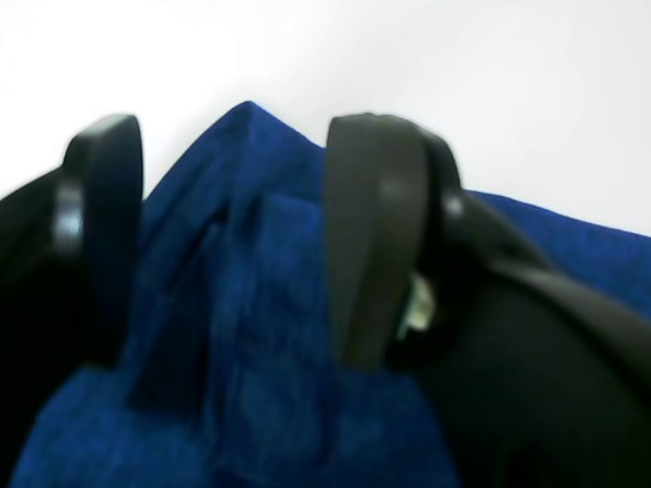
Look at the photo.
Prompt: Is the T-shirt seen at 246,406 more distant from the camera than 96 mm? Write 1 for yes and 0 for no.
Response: 1

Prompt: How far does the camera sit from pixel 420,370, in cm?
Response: 9.9 cm

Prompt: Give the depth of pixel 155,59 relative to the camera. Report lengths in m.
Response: 0.181 m

